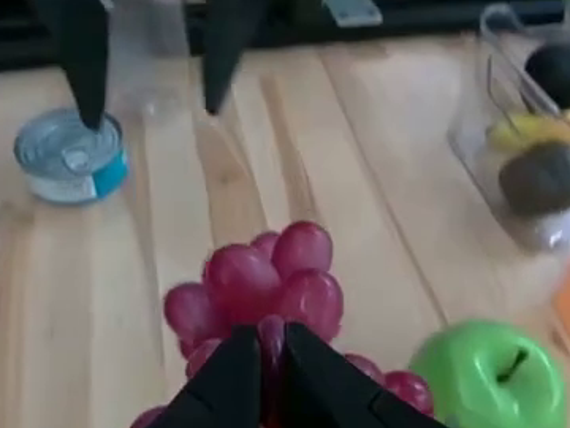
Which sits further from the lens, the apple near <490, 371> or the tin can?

The tin can

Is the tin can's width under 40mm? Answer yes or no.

No

